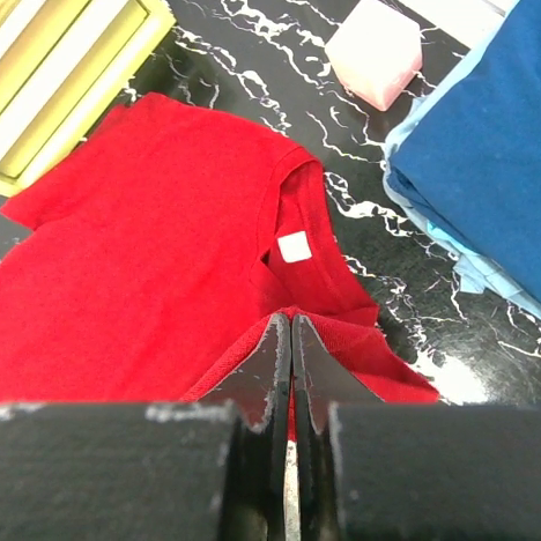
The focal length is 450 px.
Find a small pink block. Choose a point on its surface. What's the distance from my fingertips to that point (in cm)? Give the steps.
Where the fingertips would meet: pixel (291, 327), depth: about 14.9 cm
Small pink block: pixel (373, 52), depth: about 37.7 cm
Forward = object depth - fingertip depth = 37.7 - 14.9 = 22.8 cm
Right of the fingertips: about 6.6 cm
Down from the fingertips: about -20.0 cm
Straight-line distance = sqrt(forward^2 + right^2 + down^2) = sqrt(22.8^2 + 6.6^2 + (-20.0)^2) = 31.0 cm
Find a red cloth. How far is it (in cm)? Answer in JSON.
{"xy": [149, 269], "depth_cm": 46.8}
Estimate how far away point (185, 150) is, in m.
0.478
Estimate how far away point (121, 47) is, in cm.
49.3
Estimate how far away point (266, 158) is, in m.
0.448
